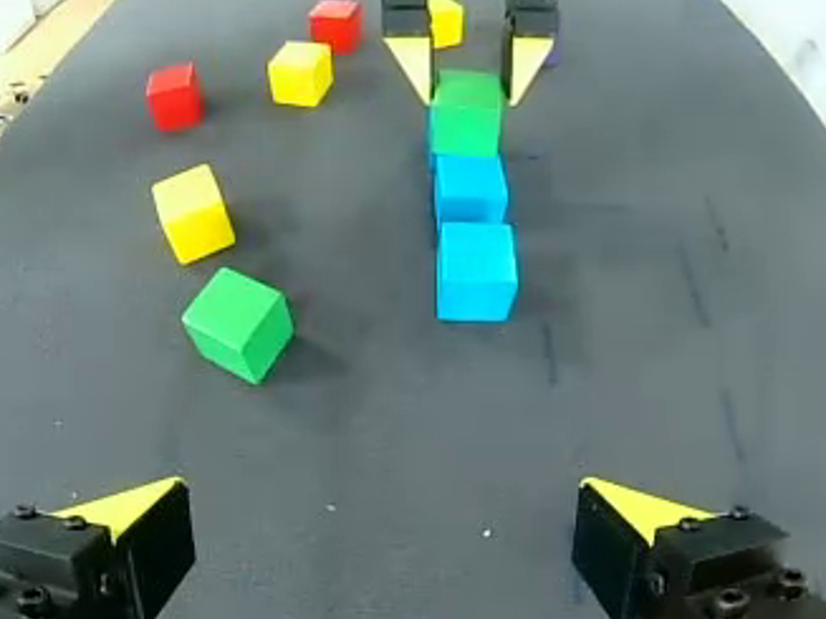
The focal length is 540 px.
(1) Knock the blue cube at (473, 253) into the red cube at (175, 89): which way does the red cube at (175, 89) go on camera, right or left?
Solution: Left.
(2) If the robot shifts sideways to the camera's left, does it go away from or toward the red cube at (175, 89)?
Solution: Toward.
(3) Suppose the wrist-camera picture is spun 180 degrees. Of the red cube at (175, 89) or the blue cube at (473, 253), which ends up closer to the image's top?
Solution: The blue cube.
